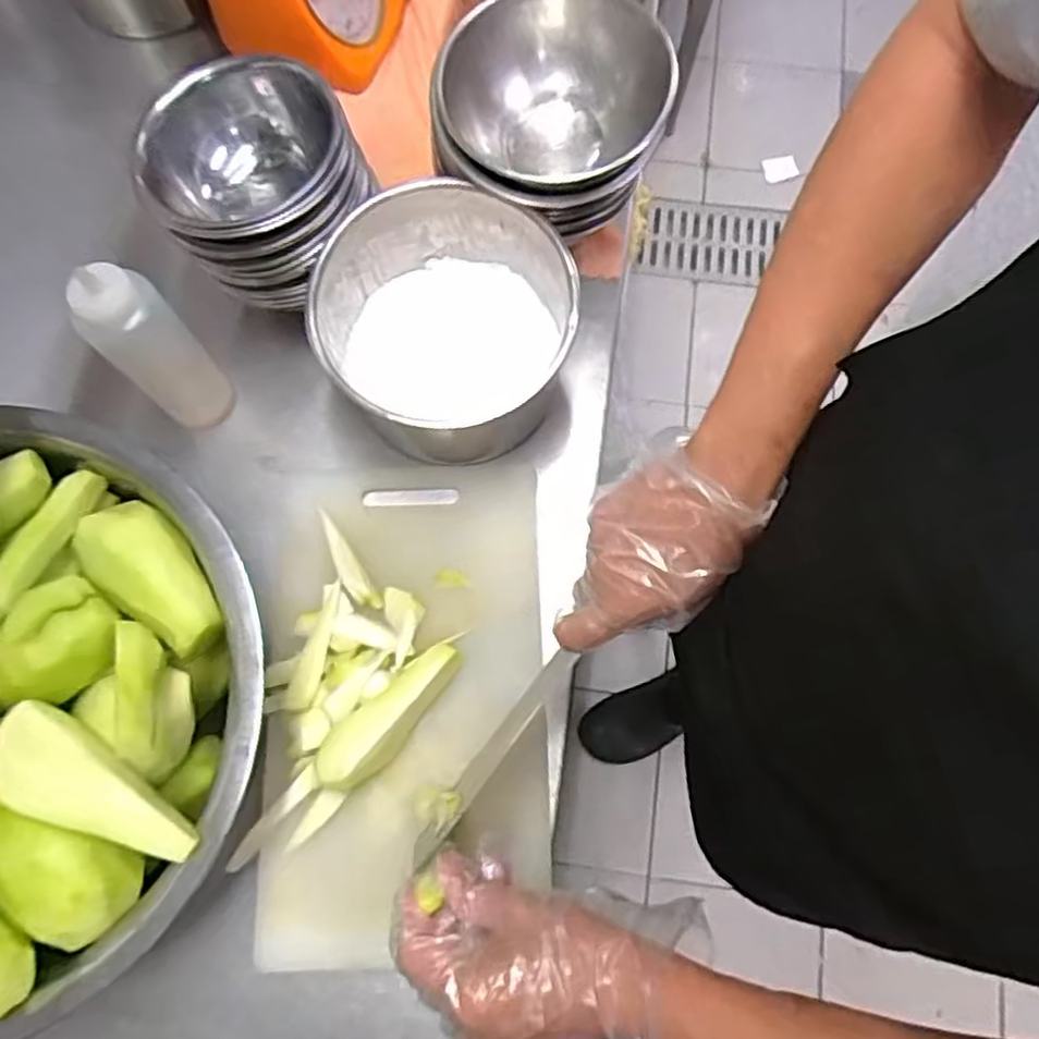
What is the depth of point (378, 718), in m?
0.532
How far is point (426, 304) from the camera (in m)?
0.535
